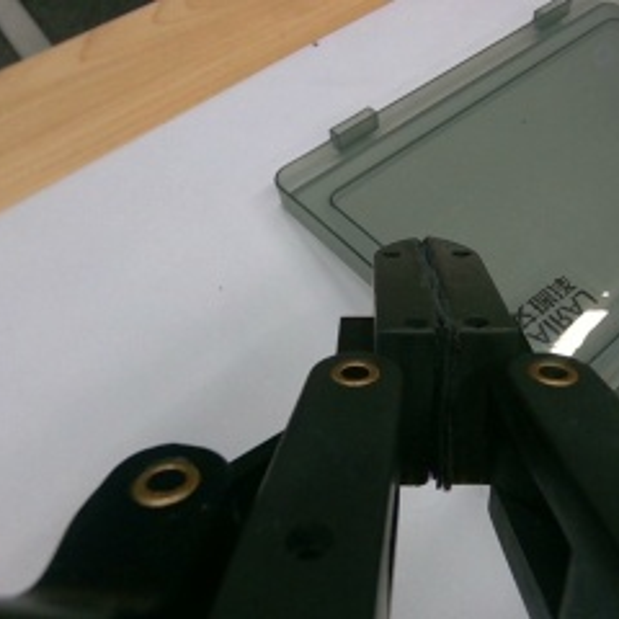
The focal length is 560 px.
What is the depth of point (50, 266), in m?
0.192
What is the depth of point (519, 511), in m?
0.077
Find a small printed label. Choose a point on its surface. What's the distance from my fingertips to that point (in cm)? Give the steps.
Where the fingertips would meet: pixel (432, 341), depth ≈ 11.2 cm
Small printed label: pixel (548, 315), depth ≈ 18.8 cm
Ahead = object depth - fingertip depth = 18.8 - 11.2 = 7.6 cm
Right of the fingertips ≈ 4.6 cm
Down from the fingertips ≈ -0.4 cm
Distance = √(ahead² + right² + down²) = √(7.6² + 4.6² + (-0.4)²) = 8.9 cm
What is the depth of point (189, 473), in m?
0.063
